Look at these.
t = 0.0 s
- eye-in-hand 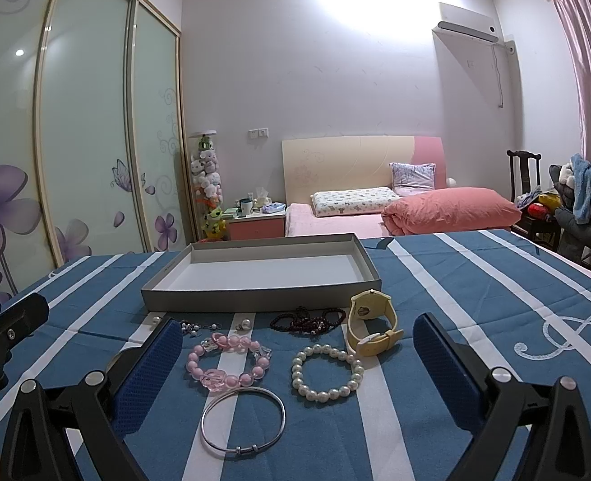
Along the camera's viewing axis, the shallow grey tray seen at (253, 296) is 0.3 metres out.
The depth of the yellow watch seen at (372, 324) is 0.3 metres.
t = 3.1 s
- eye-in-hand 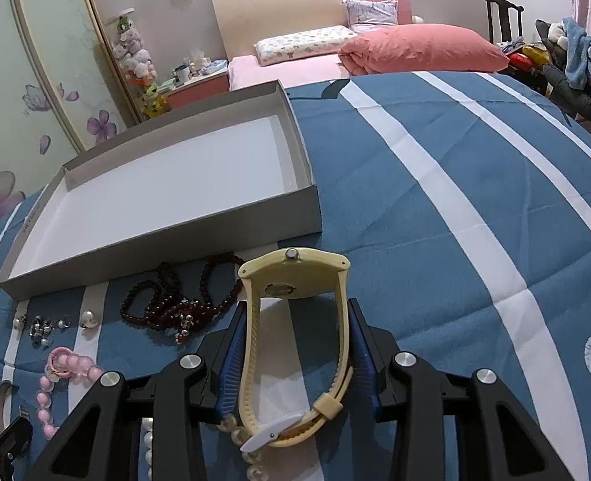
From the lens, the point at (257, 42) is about 1.6 metres away.
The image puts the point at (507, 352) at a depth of 0.1 metres.
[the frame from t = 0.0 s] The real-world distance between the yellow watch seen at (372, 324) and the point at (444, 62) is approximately 2.8 metres.
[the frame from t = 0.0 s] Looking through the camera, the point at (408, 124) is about 2.2 metres away.
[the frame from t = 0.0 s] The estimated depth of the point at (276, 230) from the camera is 2.1 metres.
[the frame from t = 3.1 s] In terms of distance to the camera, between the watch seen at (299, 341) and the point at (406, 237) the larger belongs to the point at (406, 237).
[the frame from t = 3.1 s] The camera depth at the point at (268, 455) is 0.1 metres.
